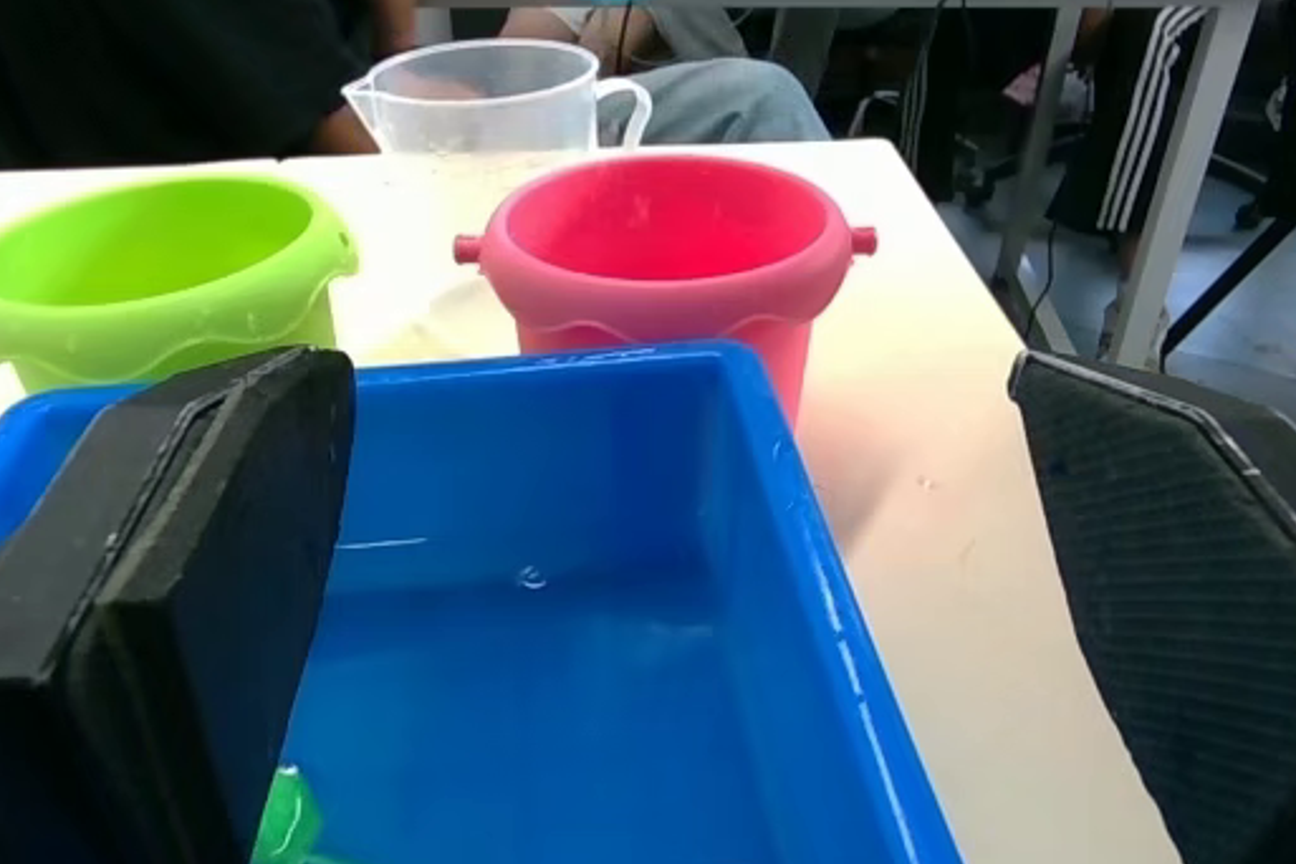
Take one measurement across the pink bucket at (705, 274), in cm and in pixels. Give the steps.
Real span: about 10.6 cm
Opposite edges: (490, 219), (825, 305)
Span in the image = sqrt((825 - 490)^2 + (305 - 219)^2) = 346 px
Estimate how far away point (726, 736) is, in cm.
24.9
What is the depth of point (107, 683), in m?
0.057
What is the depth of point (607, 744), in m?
0.250
